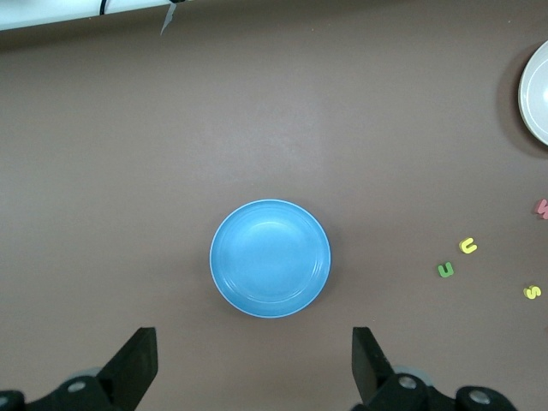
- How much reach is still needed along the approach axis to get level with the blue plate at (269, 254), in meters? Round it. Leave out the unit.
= 0.40
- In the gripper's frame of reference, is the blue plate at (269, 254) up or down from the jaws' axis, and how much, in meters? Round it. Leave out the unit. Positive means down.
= 0.05
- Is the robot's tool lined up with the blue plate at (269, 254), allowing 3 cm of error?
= No
